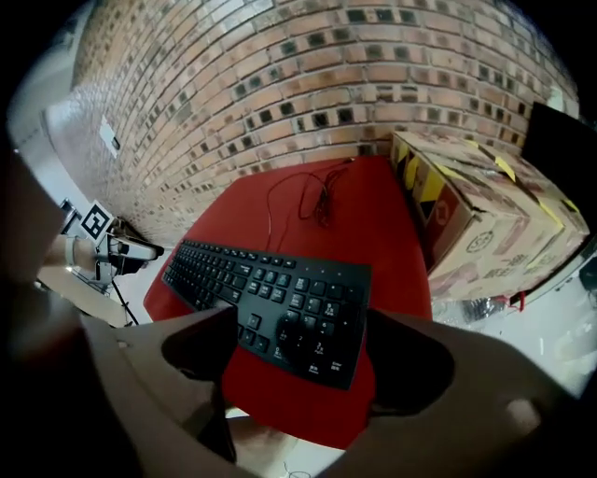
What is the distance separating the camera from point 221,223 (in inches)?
14.07

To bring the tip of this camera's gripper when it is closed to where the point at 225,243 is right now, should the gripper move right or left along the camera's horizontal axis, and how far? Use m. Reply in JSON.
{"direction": "left", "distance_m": 0.158}

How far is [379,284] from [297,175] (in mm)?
378

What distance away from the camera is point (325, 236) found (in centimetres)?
22.6

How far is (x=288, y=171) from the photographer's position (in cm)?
46.1

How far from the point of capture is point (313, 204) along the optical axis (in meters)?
0.290

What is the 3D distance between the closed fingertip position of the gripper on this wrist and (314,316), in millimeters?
41

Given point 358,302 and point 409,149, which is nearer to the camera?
point 358,302

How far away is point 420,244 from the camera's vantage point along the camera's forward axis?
16.8 cm

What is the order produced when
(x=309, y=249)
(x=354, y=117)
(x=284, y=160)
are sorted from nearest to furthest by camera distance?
(x=309, y=249)
(x=354, y=117)
(x=284, y=160)

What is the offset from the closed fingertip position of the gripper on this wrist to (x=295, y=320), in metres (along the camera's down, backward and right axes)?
(0.029, -0.029, 0.003)

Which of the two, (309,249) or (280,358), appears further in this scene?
(309,249)

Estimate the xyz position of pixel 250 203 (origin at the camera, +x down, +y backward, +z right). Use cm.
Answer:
(-10.9, -38.1, -13.9)

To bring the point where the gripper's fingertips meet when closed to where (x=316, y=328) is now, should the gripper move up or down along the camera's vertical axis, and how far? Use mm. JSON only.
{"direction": "down", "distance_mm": 32}

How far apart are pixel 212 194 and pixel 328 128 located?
0.690 m

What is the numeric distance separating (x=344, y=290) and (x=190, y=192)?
1001 millimetres

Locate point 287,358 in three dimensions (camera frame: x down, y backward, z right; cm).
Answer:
(11.6, -11.6, -1.2)

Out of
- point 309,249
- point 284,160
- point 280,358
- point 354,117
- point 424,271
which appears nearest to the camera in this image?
point 280,358

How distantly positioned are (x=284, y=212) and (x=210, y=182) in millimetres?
606

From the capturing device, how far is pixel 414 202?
240 millimetres

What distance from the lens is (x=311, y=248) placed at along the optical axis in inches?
8.59

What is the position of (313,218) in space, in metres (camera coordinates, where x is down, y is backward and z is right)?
(-0.042, -0.261, 0.027)

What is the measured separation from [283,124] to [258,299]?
508mm

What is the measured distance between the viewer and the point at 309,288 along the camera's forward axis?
153 millimetres

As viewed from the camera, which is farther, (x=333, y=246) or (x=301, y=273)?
(x=333, y=246)

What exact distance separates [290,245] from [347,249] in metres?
0.092

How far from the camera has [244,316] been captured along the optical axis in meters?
0.155
